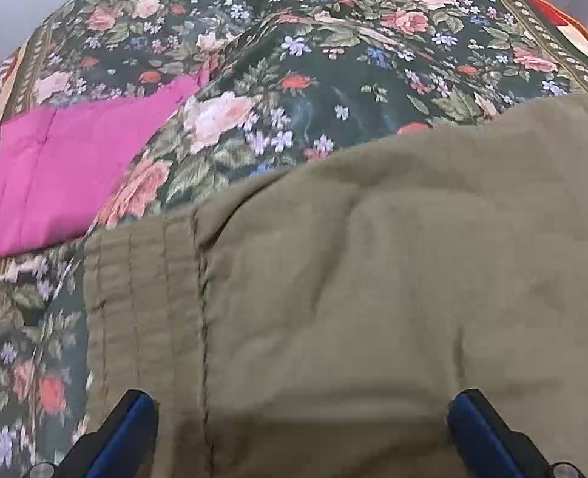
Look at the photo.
Locate the folded pink garment and estimate the distance from the camera (centimetres). (77, 168), 29.8 centimetres
The surface at (350, 365) is how far from the camera? Give it in centimetres. roughly 11.1 centimetres
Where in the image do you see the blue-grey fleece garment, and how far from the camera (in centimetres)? I'd need a view that shows the blue-grey fleece garment, and this one doesn't.
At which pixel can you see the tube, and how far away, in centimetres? I'd need a view that shows the tube, and this one doesn't.
Give the pixel coordinates of a floral bedspread. (302, 22)
